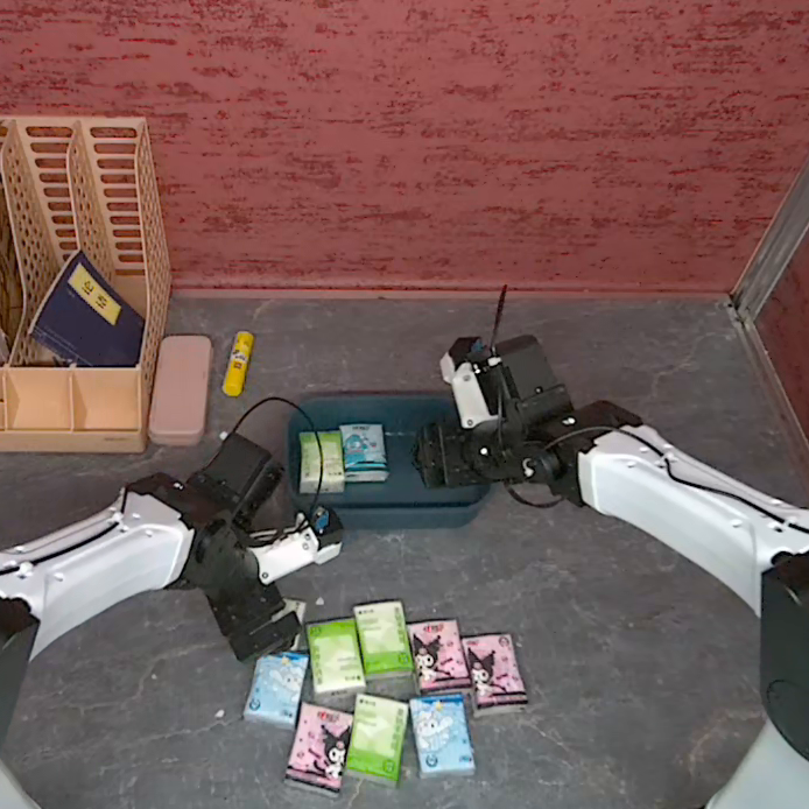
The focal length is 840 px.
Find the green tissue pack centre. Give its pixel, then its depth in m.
(382, 628), 0.886 m
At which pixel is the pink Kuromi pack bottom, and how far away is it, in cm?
(321, 738), 81.8 cm
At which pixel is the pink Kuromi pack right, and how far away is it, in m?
(493, 662), 0.868 m
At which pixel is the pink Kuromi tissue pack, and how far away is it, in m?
(441, 663), 0.868 m
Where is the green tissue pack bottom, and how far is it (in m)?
(378, 733), 0.822 m
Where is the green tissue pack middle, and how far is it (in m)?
(336, 660), 0.868 m
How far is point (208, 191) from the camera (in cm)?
113.5
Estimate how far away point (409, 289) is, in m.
1.27
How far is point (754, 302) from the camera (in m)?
1.25
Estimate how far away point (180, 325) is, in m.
1.20
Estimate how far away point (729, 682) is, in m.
0.89
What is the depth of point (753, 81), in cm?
100.8
